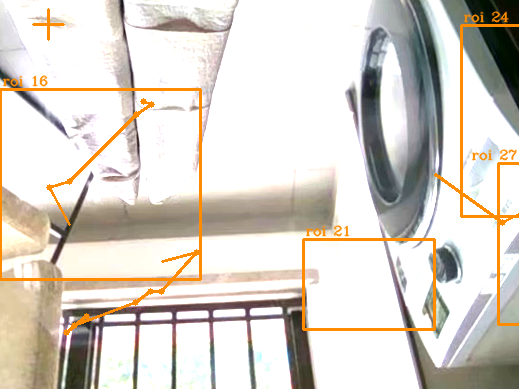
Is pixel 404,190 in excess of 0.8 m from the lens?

yes

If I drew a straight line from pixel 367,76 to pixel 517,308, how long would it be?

0.5 m

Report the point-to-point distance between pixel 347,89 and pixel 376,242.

0.4 m

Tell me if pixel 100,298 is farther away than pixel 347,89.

yes

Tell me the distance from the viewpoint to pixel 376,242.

1.5 m

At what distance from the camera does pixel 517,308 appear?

1.0 m

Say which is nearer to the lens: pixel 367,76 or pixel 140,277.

pixel 367,76

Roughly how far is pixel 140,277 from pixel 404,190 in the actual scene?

1.2 m

